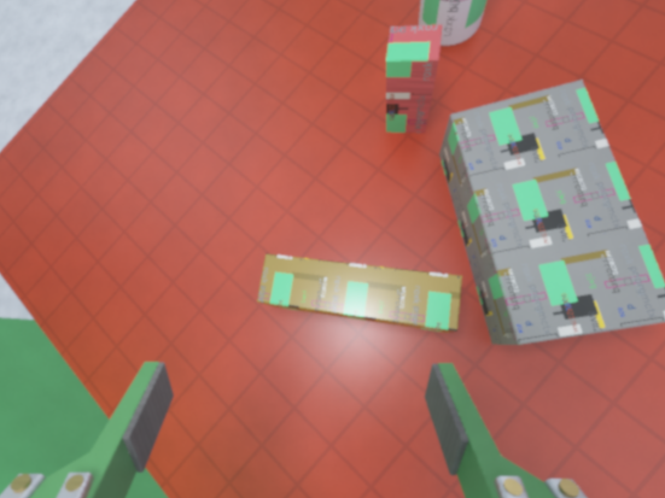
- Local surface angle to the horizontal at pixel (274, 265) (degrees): 0
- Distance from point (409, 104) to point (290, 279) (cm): 16.3
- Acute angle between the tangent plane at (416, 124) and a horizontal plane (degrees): 90
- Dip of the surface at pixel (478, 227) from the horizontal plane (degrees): 89
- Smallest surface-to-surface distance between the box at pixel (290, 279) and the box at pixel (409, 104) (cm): 13.0
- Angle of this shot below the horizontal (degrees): 73
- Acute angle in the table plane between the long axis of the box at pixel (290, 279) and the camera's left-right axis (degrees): 8
